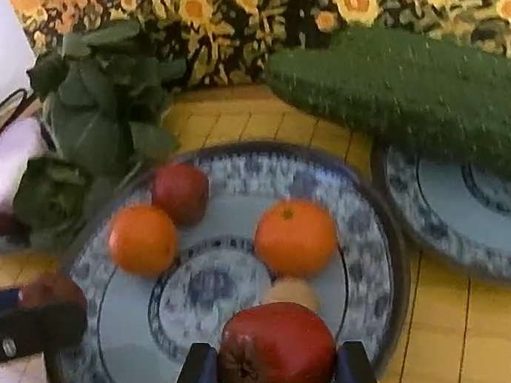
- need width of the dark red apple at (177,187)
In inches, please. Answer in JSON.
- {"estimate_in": 1.1}
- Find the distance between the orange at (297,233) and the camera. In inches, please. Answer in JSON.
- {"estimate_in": 7.3}
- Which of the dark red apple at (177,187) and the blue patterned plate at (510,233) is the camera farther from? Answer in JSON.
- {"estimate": "dark red apple"}
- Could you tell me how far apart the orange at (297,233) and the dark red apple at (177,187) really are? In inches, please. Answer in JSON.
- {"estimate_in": 2.8}
